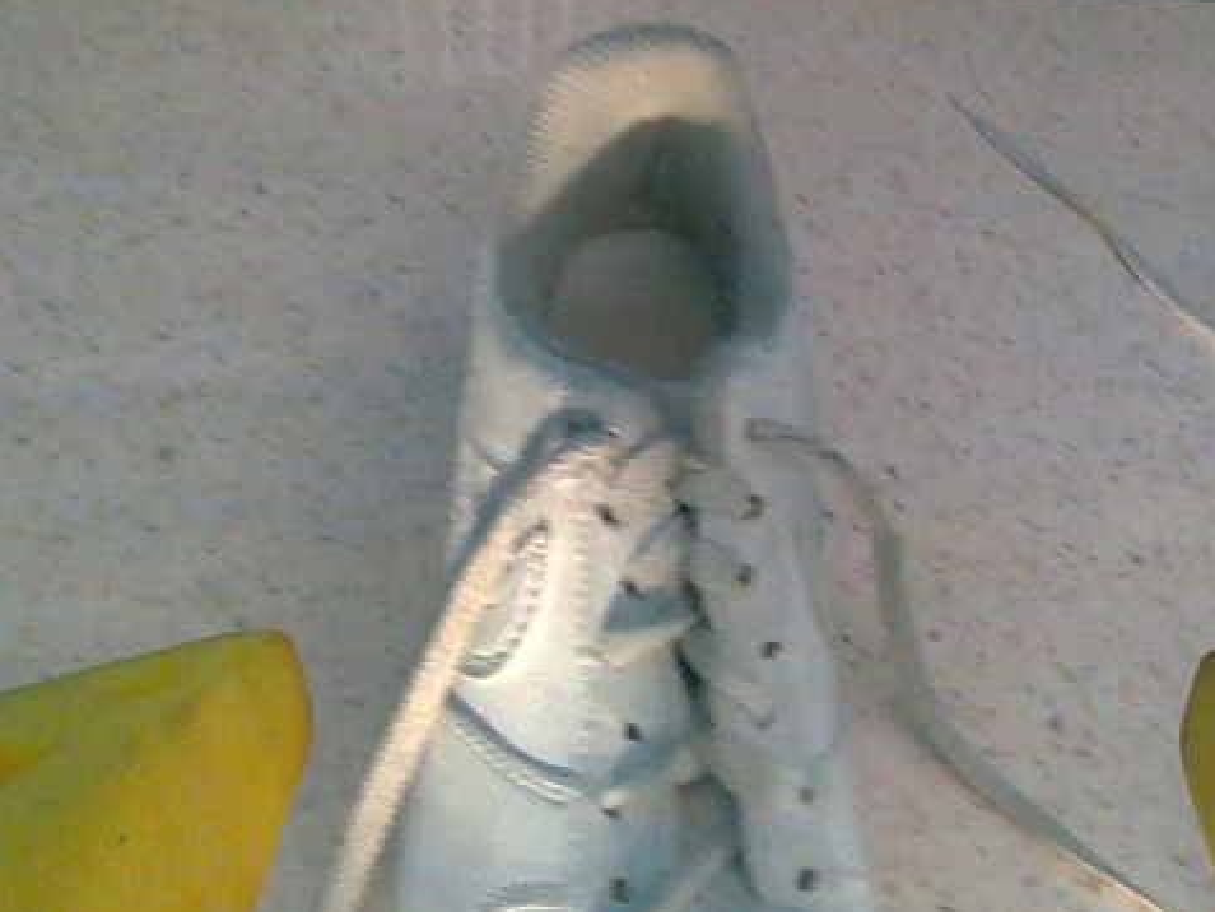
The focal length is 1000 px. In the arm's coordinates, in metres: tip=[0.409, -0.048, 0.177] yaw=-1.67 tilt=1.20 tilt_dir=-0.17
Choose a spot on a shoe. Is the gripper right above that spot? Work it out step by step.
Shoe: at (615, 768)
Spot straight below the gripper: (649, 908)
Offset right in the picture ≈ -0.007 m
Offset up in the picture ≈ 0.021 m
Picture right, in the arm's axes = (cos(yaw), sin(yaw)) = (cos(-1.67), sin(-1.67)) = (-0.099, -0.995)
Picture up, in the arm's axes = (-sin(yaw), cos(yaw)) = (0.995, -0.099)
Move = offset right × picture right + offset up × picture up = -0.007 × (-0.099, -0.995) + 0.021 × (0.995, -0.099) = (0.022, 0.005) m
New position = tip + move = (0.409, -0.048) + (0.022, 0.005) = (0.431, -0.043) m
Length of the move = √(0.022² + 0.005²) = 0.023 m
Lined up (within 0.02 m)? 0.023 ≥ 0.02, so no
